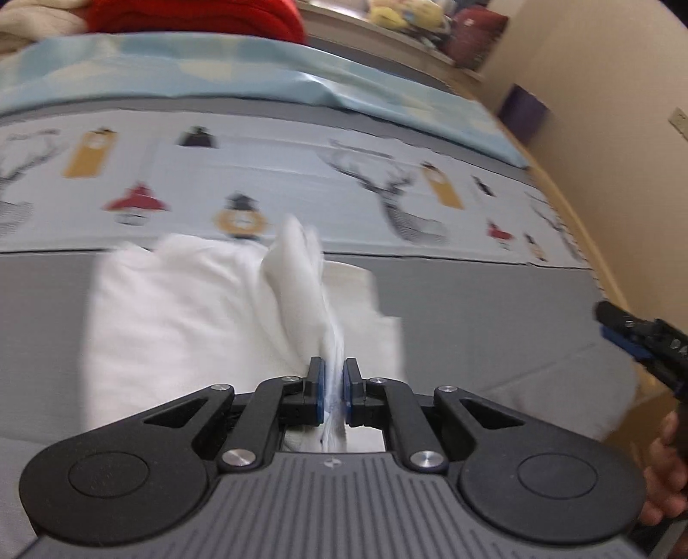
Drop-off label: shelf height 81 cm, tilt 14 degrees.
> Depth estimate for the grey bed cover near (495, 310), please. Answer in inches. Just the number.
16.9
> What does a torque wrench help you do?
It helps you tighten a bolt or nut to a set torque.
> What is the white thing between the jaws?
It is a piece of white cloth, possibly a garment.
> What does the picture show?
A black gripper is holding part of a white cloth over a grey bed-like surface, with another device held by a hand at the right.
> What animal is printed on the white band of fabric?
A deer with antlers.
> how far is the white garment near (194, 310) from the grey bed cover near (495, 310) in real life
Answer in inches. Just the number.
15.5
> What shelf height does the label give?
The label gives a shelf height of 81 cm.
> is the white garment near (194, 310) more distant from the lens than the printed sheet near (301, 172)
(Y/N)
N.
